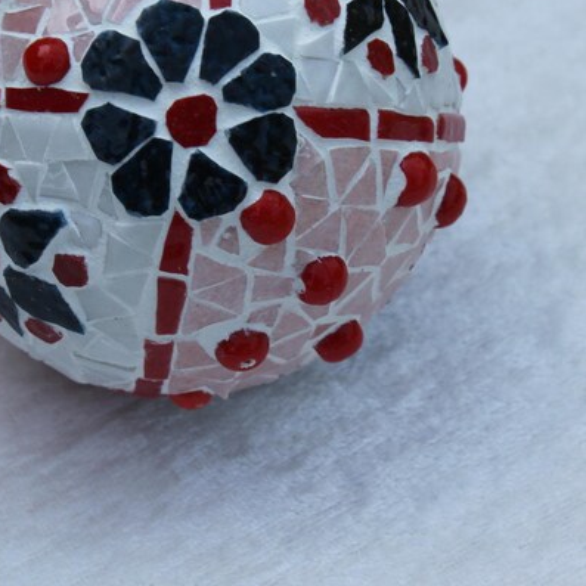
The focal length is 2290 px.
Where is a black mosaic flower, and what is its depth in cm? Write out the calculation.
Position in the image: (188, 114)
Edge pixels: (114, 31), (247, 191)
Apparent span = sqrt((247 - 114)**2 + (191 - 31)**2) = 208 px
True span ~ 2.9 cm
Distance from the camera = focal length * true span / apparent span = 2290 * 2.9 / 208 = 31.9 cm
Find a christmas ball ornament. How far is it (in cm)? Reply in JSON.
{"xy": [176, 114], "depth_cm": 32.3}
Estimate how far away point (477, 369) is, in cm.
38.2
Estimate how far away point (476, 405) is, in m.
0.375
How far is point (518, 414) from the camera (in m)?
0.373
